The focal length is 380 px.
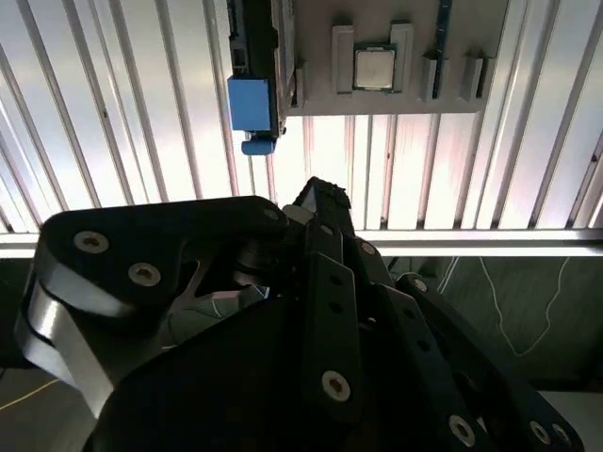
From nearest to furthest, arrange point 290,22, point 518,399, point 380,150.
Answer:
1. point 518,399
2. point 290,22
3. point 380,150

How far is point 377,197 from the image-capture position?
1.299 feet

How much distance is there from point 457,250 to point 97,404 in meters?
0.419

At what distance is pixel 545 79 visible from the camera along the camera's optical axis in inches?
12.84

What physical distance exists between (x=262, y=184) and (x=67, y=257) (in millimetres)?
332

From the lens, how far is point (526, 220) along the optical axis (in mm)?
400

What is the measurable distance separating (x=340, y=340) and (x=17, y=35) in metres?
0.412

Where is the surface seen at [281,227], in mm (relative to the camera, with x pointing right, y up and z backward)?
(-5, -1, -109)

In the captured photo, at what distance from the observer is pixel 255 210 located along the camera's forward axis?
0.359 ft

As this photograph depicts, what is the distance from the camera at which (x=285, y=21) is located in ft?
0.722

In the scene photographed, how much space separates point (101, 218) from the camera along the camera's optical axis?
0.079 metres

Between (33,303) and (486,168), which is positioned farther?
(486,168)

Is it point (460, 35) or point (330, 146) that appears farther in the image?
point (330, 146)

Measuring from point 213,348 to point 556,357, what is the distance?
6.884 ft

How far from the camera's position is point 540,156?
363 mm

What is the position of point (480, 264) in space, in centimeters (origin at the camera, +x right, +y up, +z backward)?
(70.7, -15.6, -145.9)

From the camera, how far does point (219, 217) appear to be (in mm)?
99

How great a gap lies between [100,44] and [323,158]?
228 mm

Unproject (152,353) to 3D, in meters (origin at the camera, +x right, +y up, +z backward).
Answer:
(-0.028, -0.025, -0.071)

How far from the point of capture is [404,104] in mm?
335

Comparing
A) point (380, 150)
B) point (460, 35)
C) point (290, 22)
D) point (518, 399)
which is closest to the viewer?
point (518, 399)

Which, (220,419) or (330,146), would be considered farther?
(330,146)

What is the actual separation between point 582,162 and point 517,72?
0.121m
